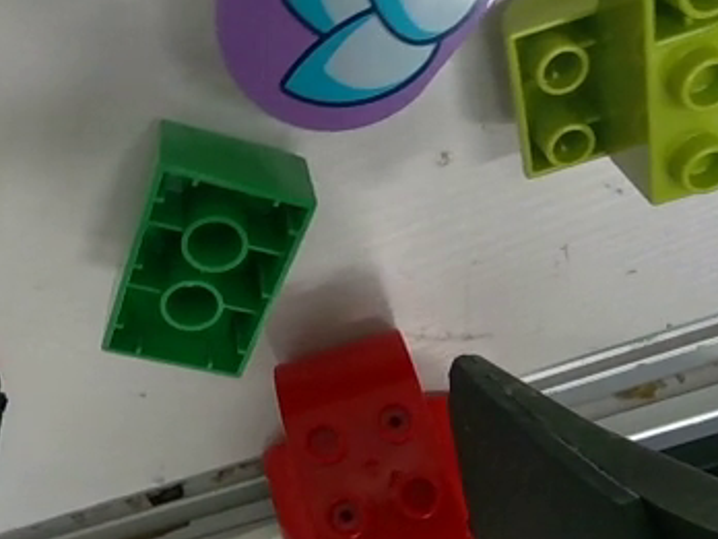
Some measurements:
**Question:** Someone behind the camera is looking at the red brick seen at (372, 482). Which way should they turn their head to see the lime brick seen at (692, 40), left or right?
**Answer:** right

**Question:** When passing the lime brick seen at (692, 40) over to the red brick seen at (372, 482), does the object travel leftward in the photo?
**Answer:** yes

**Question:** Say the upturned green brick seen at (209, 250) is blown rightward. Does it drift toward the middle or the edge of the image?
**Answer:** the middle

